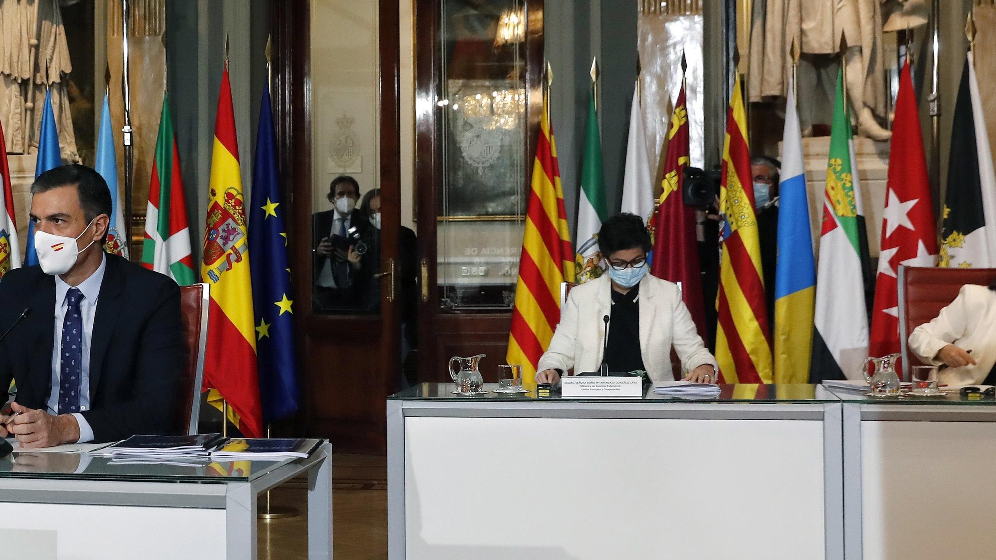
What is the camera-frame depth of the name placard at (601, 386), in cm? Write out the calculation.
Edge pixels: (560, 386), (643, 386)
Physical size parallel to the image plane ≈ 24.7 cm
Size in the image = 643 − 560 = 83 px
Focal length ≈ 1370 px
Depth = focal length × physical size ÷ size in the image = 1370 × 24.7 ÷ 83 = 407.7 cm
